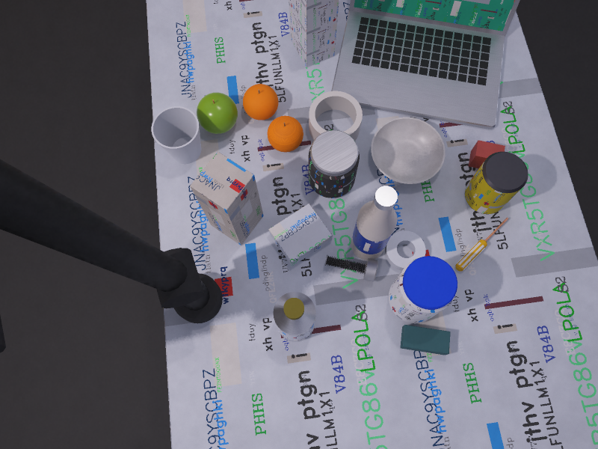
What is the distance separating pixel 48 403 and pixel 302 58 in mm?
1226

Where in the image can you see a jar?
(423, 289)

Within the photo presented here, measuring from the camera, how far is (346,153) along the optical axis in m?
0.875

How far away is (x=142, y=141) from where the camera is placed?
1.807 metres

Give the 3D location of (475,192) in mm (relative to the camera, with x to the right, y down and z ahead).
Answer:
(304, -55, 912)

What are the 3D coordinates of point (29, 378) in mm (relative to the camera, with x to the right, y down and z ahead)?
(-797, 454, 1565)

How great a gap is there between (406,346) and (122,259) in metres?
0.495

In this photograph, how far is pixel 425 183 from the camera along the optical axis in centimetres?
97.4

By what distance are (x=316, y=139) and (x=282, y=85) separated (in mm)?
217

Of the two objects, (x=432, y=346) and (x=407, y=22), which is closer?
(x=432, y=346)

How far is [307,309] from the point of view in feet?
2.572

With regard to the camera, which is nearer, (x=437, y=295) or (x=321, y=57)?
(x=437, y=295)

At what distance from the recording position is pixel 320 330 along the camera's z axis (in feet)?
2.927

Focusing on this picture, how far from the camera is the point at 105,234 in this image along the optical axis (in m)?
0.507

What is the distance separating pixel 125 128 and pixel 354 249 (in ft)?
3.948

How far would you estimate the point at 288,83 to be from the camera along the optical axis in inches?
41.16

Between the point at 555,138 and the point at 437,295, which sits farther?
the point at 555,138

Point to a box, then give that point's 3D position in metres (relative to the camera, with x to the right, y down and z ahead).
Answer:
(229, 197), at (-0.102, -0.039, 0.772)

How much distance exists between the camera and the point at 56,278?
1.660 meters
